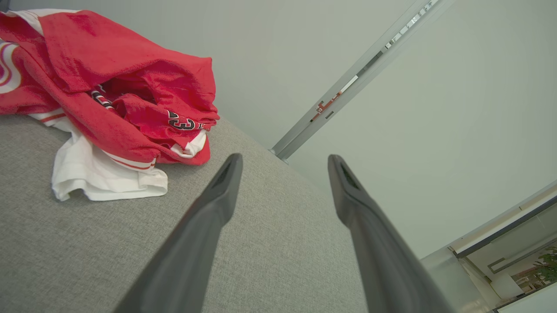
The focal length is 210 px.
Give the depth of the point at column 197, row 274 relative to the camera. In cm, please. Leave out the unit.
6.2
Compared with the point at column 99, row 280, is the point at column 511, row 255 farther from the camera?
yes
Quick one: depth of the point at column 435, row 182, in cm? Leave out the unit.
86.8
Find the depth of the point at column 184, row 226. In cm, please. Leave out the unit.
6.8
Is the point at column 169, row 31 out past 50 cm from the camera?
yes
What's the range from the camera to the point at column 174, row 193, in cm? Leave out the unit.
24.0
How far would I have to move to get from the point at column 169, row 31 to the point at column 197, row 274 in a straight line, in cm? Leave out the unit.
76.5
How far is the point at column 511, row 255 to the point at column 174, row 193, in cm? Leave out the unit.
538.2
